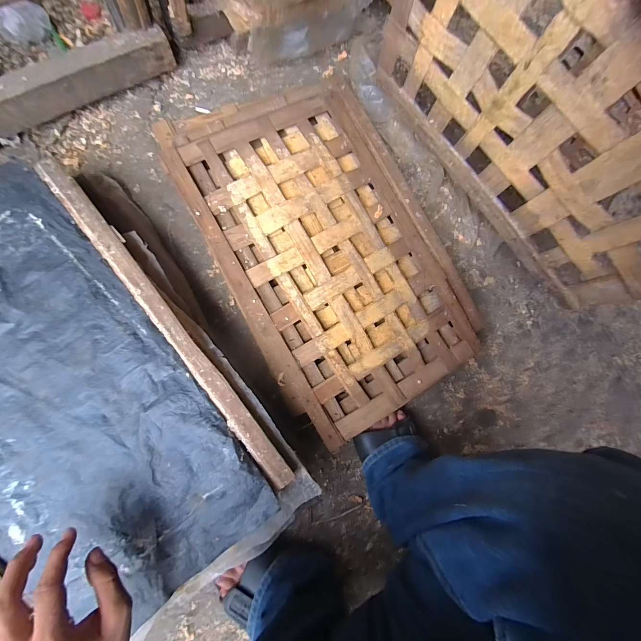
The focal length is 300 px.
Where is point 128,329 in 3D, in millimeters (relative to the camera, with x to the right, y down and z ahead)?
(-243, 12, 376)

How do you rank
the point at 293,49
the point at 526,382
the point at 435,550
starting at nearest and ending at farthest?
1. the point at 435,550
2. the point at 293,49
3. the point at 526,382

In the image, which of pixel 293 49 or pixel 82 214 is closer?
pixel 82 214

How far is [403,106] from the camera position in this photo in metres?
0.513

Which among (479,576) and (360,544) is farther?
(360,544)

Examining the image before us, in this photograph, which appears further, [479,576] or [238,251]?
[238,251]

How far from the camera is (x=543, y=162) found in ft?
1.307

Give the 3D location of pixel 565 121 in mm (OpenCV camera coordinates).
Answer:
(289, -234, 350)

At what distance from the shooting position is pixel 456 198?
604mm

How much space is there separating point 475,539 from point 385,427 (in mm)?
307

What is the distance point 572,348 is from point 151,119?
92.4 centimetres

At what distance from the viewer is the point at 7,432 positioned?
349 mm

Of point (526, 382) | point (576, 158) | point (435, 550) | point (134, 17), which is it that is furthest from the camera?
point (526, 382)

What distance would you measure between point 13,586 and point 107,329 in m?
0.245

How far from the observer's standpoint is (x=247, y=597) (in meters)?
0.428

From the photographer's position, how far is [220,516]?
371 millimetres

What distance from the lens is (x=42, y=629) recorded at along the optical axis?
238 mm

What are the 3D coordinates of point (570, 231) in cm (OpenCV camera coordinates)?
(35.5, -12.7, 42.2)

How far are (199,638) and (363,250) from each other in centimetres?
66.8

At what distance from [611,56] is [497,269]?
14.66 inches

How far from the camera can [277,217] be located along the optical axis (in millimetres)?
482

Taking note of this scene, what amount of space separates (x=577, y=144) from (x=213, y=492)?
610 millimetres

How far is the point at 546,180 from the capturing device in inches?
16.08
